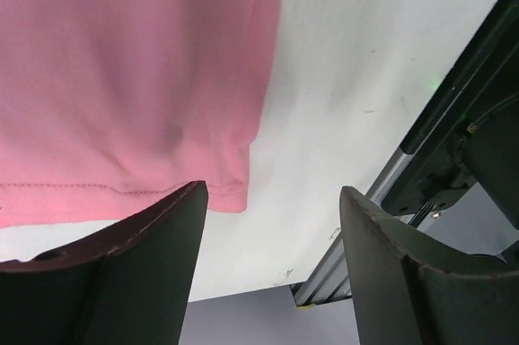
How far left or right should I steer the arm to line up with the pink t-shirt at 136,37? (in cm) Answer: Left by 4.7cm
The pink t-shirt at 136,37 — how far ahead of the fingertips along the approach axis? (in cm) Answer: 2.8cm
